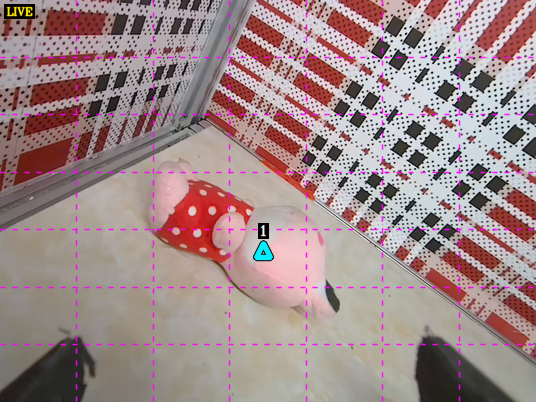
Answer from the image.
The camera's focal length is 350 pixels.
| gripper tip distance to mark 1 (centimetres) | 21 |
